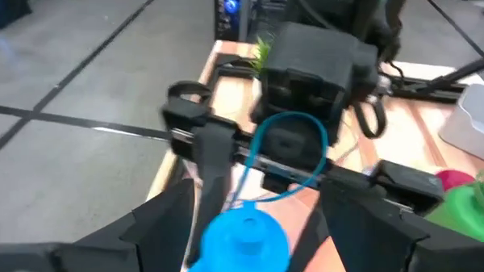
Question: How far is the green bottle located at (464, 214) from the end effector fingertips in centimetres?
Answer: Distance is 30.9cm.

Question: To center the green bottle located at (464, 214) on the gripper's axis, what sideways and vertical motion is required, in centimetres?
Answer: Go 24.4cm right and 11.7cm down.

